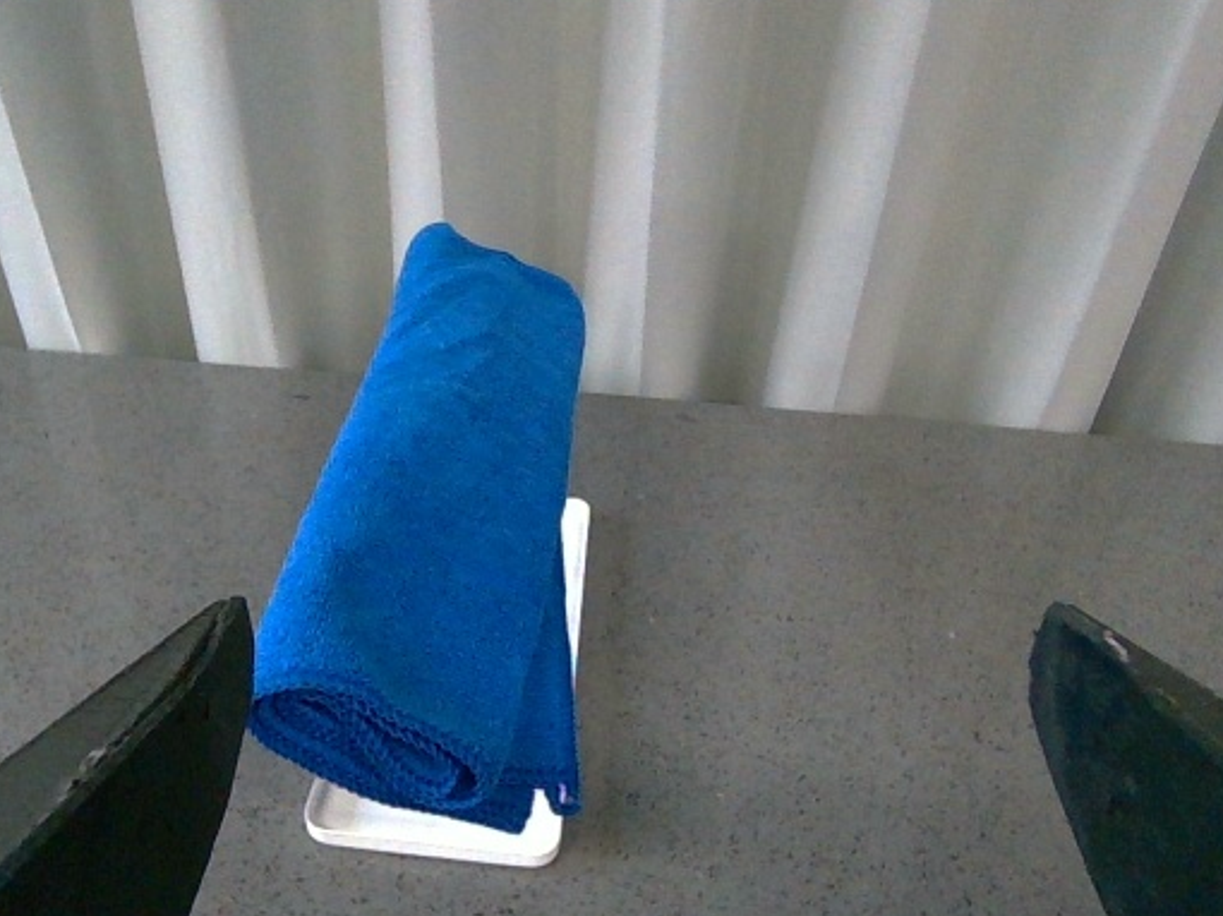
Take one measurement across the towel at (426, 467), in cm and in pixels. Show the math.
Real size ≈ 29.0 cm
Opposite edges: (411, 855), (437, 223)
Apparent size = √((437 − 411)² + (855 − 223)²) = 633 px
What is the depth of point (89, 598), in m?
0.508
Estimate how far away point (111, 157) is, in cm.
68.6
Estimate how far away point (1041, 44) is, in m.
0.582
